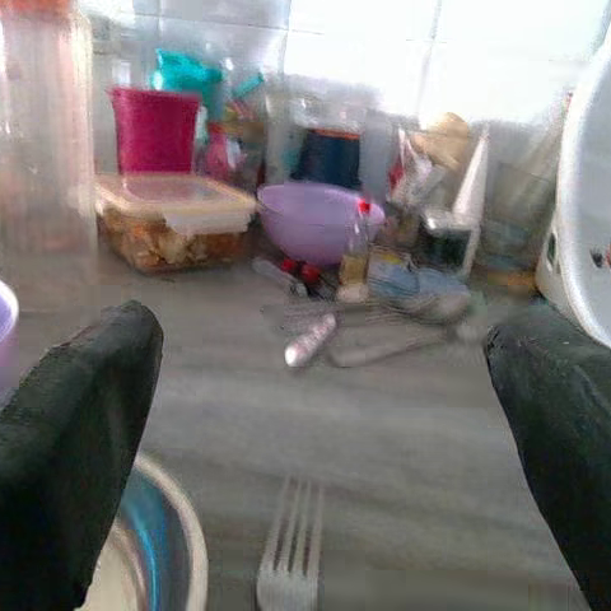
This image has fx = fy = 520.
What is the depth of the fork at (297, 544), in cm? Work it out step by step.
Physical span ≈ 2.3 cm
Edges: (264, 543), (320, 546)
Span in the image = sqrt((320 - 264)^2 + (546 - 543)^2) = 56 px
Depth = focal length * physical span / span in the image = 520 * 2.3 / 56 = 21.4 cm
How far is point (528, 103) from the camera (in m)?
0.60
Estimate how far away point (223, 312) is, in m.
0.42
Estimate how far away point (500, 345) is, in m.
0.09
